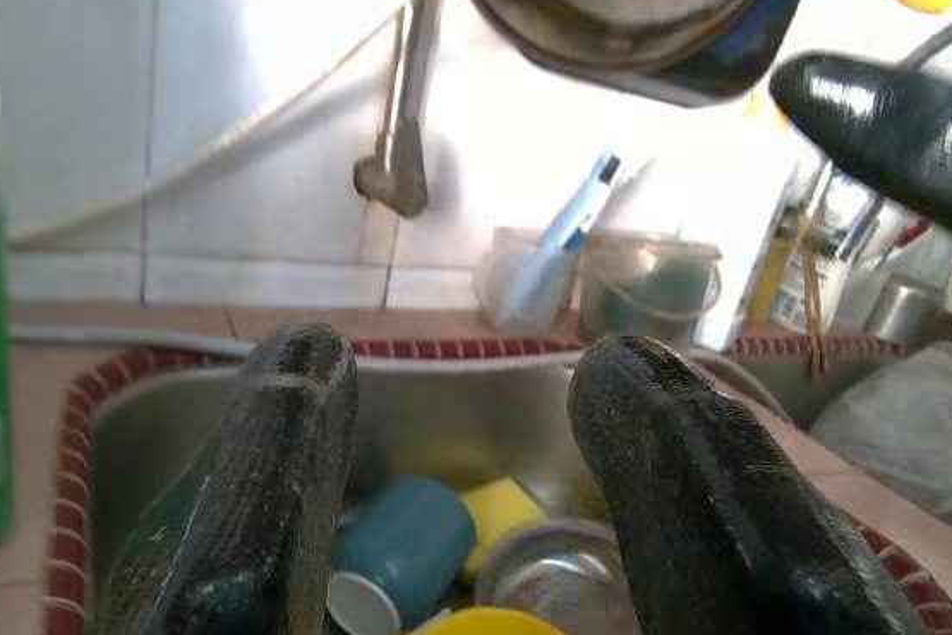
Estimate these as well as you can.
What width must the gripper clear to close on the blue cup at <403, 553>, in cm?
7.4 cm.
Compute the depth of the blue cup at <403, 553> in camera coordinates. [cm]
43.6 cm.
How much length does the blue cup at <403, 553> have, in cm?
11.1 cm.
